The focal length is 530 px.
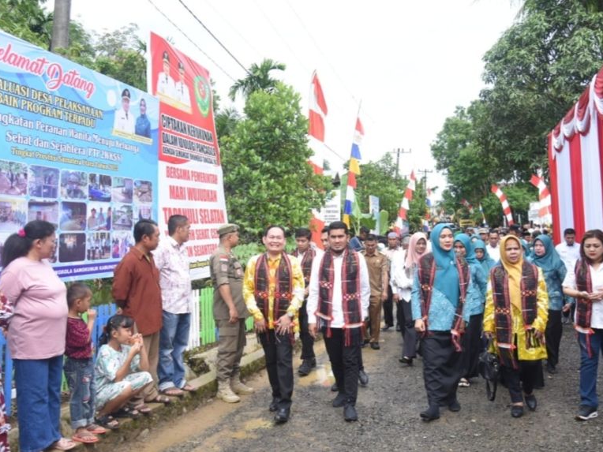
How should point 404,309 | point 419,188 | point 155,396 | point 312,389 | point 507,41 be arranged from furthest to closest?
point 419,188 → point 507,41 → point 404,309 → point 312,389 → point 155,396

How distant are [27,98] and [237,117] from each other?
1239 centimetres

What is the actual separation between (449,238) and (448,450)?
69.7 inches

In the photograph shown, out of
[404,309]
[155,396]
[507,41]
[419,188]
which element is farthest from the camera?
[419,188]

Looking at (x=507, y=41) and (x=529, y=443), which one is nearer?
(x=529, y=443)

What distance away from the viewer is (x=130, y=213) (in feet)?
17.4

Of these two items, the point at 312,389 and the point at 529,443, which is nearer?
the point at 529,443

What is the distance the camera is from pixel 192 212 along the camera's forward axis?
6538 millimetres

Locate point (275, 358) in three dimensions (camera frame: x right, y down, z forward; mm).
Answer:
(-234, 1205, 4859)

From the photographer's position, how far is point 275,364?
487 cm

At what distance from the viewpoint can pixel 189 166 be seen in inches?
258

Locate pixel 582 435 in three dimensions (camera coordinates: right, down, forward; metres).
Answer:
(2.21, 1.64, 4.26)

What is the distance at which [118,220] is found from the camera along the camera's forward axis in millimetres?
5114

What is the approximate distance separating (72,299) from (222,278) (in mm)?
1596

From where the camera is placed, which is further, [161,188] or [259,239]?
[259,239]

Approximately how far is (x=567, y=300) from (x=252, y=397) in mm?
5752

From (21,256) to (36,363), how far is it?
687 mm

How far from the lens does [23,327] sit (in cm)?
332

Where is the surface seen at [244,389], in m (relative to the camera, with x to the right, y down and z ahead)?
(-0.59, 1.69, 5.54)

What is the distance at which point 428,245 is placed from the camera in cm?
600

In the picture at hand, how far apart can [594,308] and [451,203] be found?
126 feet

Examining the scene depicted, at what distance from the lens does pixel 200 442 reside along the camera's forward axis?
4288 mm

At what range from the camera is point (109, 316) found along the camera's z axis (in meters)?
4.92
